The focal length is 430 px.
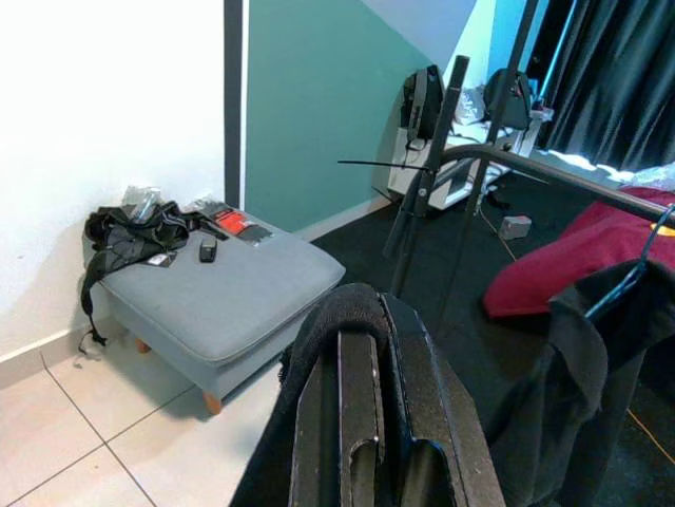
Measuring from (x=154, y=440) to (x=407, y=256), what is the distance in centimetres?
91.0

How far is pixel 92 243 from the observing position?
3.959ft

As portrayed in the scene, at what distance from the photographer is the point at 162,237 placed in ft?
3.883

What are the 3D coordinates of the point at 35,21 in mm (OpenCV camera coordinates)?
(-639, -483, 908)

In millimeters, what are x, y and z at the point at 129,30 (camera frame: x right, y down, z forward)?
(-510, -539, 1045)

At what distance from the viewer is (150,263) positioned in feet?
3.759

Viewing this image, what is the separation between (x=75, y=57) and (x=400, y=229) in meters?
0.896

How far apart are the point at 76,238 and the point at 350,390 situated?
4.327 feet

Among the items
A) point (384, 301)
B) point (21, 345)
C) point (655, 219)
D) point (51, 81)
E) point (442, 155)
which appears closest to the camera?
point (384, 301)

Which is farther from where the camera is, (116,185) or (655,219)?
(116,185)

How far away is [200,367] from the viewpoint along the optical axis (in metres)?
1.020

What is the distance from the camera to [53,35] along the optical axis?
3.082 feet

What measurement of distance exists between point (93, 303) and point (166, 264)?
0.327 m

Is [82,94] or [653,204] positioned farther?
[82,94]

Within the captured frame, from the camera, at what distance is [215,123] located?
135.5 cm

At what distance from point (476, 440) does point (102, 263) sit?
47.13 inches

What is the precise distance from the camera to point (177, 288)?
42.35 inches

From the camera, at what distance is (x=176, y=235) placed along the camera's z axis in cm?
121.3

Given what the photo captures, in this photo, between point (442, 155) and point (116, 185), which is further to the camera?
point (116, 185)

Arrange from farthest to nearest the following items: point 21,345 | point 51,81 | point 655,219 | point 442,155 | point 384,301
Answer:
point 21,345, point 51,81, point 442,155, point 655,219, point 384,301

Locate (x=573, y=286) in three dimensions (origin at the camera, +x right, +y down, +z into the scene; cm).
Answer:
(27.1, 4.3, 48.5)

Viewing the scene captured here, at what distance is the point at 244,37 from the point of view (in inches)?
51.25

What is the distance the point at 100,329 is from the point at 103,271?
0.344 metres
